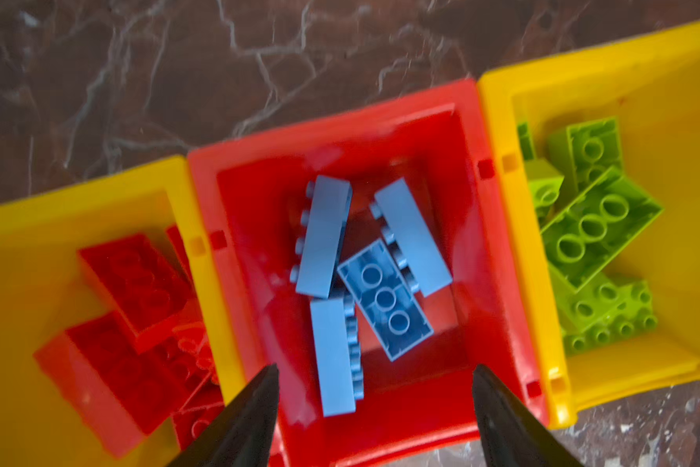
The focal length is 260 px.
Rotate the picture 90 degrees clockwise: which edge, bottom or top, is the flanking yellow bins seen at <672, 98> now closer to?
bottom
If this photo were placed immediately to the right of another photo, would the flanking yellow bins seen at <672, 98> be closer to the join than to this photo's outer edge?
no
